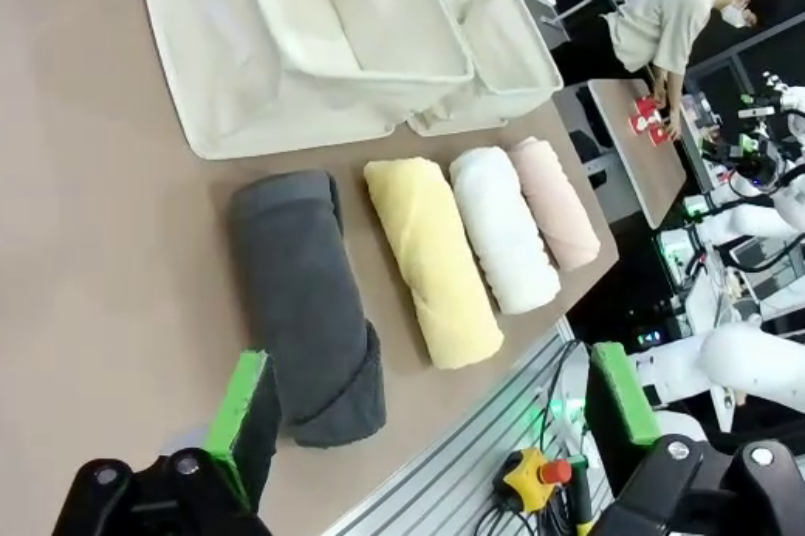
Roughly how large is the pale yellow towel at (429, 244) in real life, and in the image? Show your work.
Real size ≈ 21.2 cm
Edge pixels: (398, 160), (474, 362)
Size in pixels = √((474 - 398)² + (362 - 160)²) = 216 px
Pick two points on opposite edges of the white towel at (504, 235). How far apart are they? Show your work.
Real size ≈ 20.4 cm
Edge pixels: (471, 151), (533, 308)
Size in pixels = √((533 - 471)² + (308 - 151)²) = 169 px
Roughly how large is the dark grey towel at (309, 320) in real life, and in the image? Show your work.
Real size ≈ 19.9 cm
Edge pixels: (270, 179), (344, 443)
Size in pixels = √((344 - 270)² + (443 - 179)²) = 274 px
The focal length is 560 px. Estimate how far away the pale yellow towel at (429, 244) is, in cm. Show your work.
Depth = focal length · real size / size in pixels = 560 · 21.2 / 216 = 55.0 cm
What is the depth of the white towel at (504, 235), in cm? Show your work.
Depth = focal length · real size / size in pixels = 560 · 20.4 / 169 = 67.6 cm
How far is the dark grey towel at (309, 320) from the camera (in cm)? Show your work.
Depth = focal length · real size / size in pixels = 560 · 19.9 / 274 = 40.7 cm
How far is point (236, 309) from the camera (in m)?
0.41
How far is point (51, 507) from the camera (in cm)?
24.6
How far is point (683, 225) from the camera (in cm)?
210.6
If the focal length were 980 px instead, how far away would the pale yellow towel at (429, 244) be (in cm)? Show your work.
Depth = focal length · real size / size in pixels = 980 · 21.2 / 216 = 96.2 cm
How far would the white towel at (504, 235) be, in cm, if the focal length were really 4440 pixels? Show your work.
Depth = focal length · real size / size in pixels = 4440 · 20.4 / 169 = 536.0 cm
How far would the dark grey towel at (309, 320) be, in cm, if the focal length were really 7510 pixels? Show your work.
Depth = focal length · real size / size in pixels = 7510 · 19.9 / 274 = 545.4 cm
